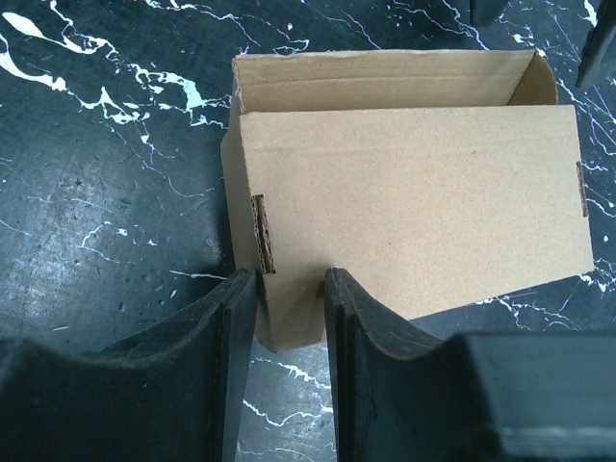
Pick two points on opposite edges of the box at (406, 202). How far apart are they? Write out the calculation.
Actual span ≈ 12.2 cm
Opposite edges: (388, 50), (420, 316)
Span in the image = √((420 − 388)² + (316 − 50)²) = 268 px
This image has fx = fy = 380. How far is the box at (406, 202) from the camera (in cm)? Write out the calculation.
Depth = focal length × actual span / span in the image = 380 × 12.2 / 268 = 17.3 cm
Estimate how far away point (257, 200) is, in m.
0.14
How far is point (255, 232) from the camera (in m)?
0.14
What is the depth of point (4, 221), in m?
0.16
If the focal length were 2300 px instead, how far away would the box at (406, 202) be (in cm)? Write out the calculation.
Depth = focal length × actual span / span in the image = 2300 × 12.2 / 268 = 104.7 cm
